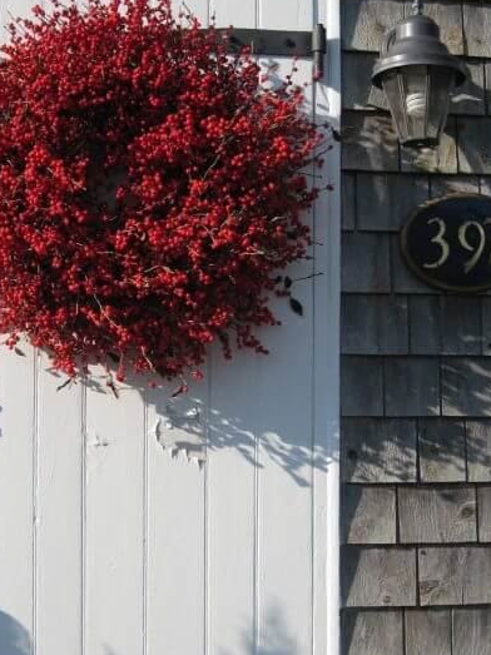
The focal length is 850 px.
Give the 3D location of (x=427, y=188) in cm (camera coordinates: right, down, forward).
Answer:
(53, -40, 248)

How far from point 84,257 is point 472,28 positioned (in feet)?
4.41

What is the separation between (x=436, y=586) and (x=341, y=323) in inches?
30.8

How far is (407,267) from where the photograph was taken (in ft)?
8.00

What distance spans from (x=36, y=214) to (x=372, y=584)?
1327mm

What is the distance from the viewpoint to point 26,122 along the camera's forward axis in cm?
217

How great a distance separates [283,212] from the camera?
2.31m

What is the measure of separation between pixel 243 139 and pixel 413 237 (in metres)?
0.57

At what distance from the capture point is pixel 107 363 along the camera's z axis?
2.33m

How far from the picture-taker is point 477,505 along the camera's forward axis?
93.8 inches

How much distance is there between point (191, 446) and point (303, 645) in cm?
63

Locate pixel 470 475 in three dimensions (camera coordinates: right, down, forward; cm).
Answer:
(64, 42, 239)

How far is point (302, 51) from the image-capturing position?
97.8 inches

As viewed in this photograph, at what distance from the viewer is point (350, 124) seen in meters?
2.49

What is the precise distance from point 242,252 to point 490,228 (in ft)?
2.52

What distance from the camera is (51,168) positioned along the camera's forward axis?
2.13 m

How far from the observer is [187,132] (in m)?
2.15

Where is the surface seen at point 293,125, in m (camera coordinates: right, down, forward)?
(0.13, -0.54, 2.32)
